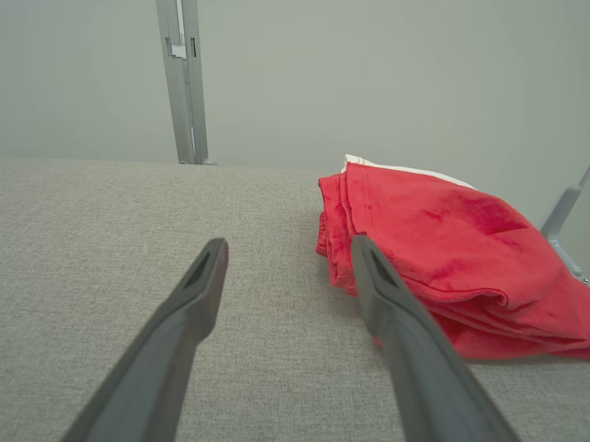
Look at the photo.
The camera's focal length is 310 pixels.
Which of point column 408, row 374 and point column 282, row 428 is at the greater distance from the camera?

Point column 282, row 428.

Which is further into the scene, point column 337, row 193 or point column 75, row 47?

Point column 75, row 47.

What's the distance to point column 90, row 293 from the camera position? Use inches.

Approx. 8.6 in.

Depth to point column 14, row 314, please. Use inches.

Approx. 7.8 in.

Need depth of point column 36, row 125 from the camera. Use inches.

Approx. 26.8 in.

